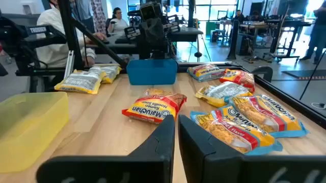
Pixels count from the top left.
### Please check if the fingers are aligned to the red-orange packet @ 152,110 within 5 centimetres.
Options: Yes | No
No

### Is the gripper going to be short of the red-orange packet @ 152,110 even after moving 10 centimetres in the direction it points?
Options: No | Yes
Yes

